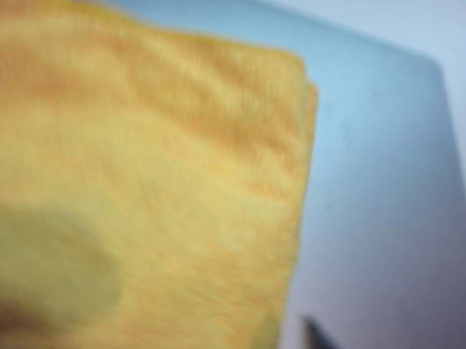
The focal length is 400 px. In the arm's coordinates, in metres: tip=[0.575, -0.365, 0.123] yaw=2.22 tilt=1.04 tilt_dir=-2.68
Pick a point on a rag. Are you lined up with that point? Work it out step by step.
Rag: at (135, 181)
Spot straight below the gripper: (190, 340)
Error right in the image ≈ -0.023 m
Error up in the image ≈ 0.046 m
Image right, in the arm's axes = (cos(yaw), sin(yaw)) = (cos(2.22), sin(2.22)) = (-0.605, 0.797)
Image up, in the arm's axes = (-sin(yaw), cos(yaw)) = (-0.797, -0.605)
Move = error right × image right + error up × image up = -0.023 × (-0.605, 0.797) + 0.046 × (-0.797, -0.605) = (-0.023, -0.046) m
Goal = tip + move = (0.575, -0.365) + (-0.023, -0.046) = (0.552, -0.411) m
Length of the move = √((-0.023)² + (-0.046)²) = 0.051 m
Lined up (within 0.02 m)? 0.051 ≥ 0.02, so no
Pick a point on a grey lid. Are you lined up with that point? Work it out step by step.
Grey lid: at (388, 189)
Spot straight below the gripper: (190, 340)
Error right in the image ≈ 0.096 m
Error up in the image ≈ 0.077 m
Image right, in the arm's axes = (cos(yaw), sin(yaw)) = (cos(2.22), sin(2.22)) = (-0.605, 0.797)
Image up, in the arm's axes = (-sin(yaw), cos(yaw)) = (-0.797, -0.605)
Move = error right × image right + error up × image up = 0.096 × (-0.605, 0.797) + 0.077 × (-0.797, -0.605) = (-0.119, 0.030) m
Goal = tip + move = (0.575, -0.365) + (-0.119, 0.030) = (0.456, -0.335) m
Length of the move = √((-0.119)² + 0.030²) = 0.123 m
Lined up (within 0.02 m)? 0.123 ≥ 0.02, so no
